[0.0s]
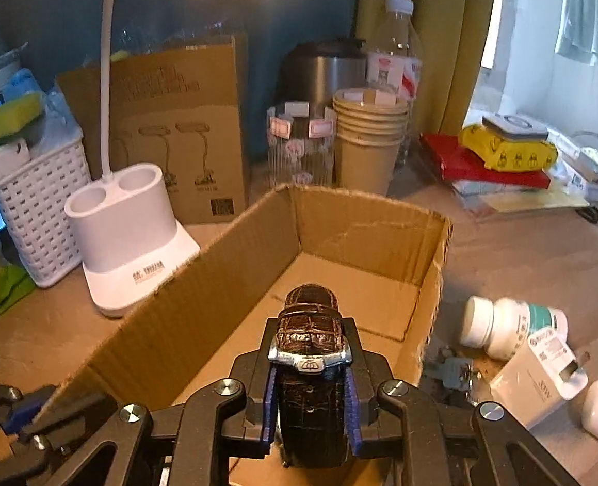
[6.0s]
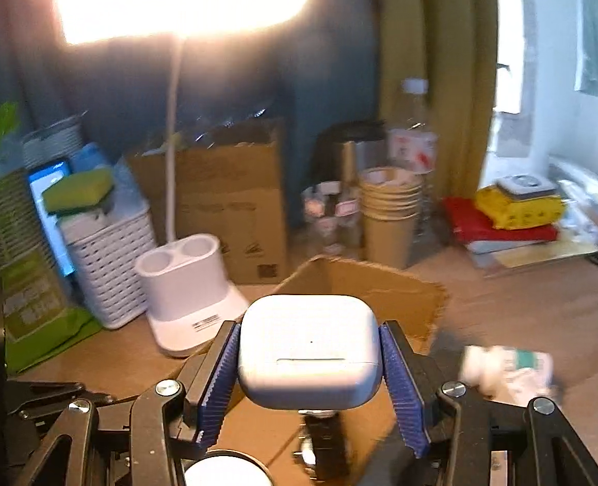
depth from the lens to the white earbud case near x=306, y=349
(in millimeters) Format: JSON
{"estimate_mm": 104}
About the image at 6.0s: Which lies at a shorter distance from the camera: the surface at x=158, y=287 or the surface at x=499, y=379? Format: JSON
{"estimate": "surface at x=499, y=379"}
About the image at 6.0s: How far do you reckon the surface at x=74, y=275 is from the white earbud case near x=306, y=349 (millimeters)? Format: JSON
{"estimate_mm": 355}
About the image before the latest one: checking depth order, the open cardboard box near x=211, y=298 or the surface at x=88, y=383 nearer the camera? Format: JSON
{"estimate": "surface at x=88, y=383"}
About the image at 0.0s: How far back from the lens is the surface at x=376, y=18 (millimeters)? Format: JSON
{"estimate_mm": 292}
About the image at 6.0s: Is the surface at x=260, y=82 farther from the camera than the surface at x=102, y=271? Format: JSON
{"estimate": true}
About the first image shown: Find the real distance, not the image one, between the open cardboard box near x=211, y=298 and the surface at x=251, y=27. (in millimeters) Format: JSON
{"estimate_mm": 281}
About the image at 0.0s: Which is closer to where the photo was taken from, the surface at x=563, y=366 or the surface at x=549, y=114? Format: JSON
{"estimate": "surface at x=563, y=366"}
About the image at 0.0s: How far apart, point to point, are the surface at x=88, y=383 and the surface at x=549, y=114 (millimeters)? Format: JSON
{"estimate_mm": 2726}
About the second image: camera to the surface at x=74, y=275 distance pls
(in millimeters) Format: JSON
{"estimate_mm": 321}
